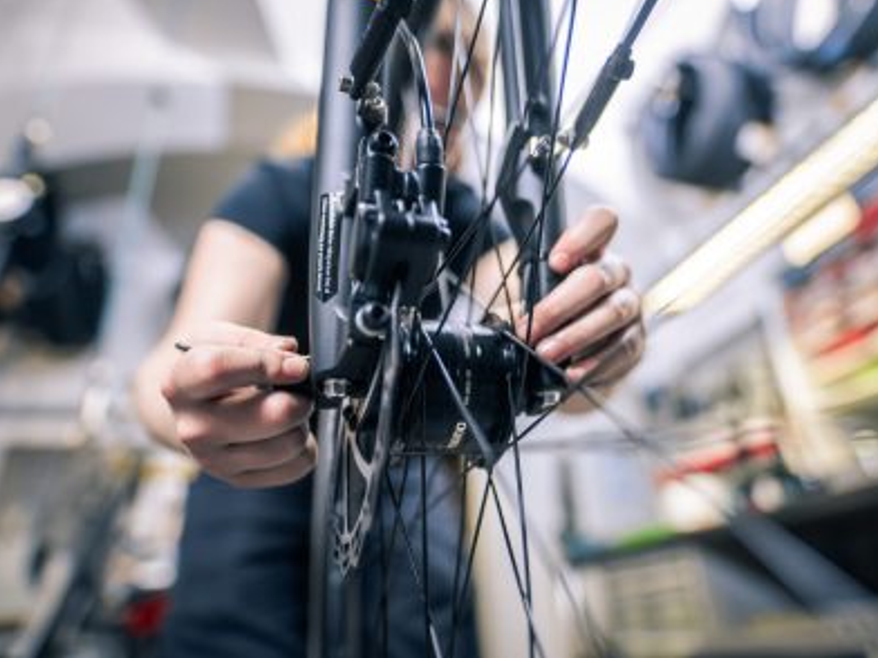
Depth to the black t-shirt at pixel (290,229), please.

The distance between the lens and the black t-shirt at pixel (290,229) is 862 millimeters.

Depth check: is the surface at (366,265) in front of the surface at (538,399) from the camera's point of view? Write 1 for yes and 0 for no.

1

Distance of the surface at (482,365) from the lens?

Relative to the camera, the surface at (482,365) sits at a depth of 463 millimeters.

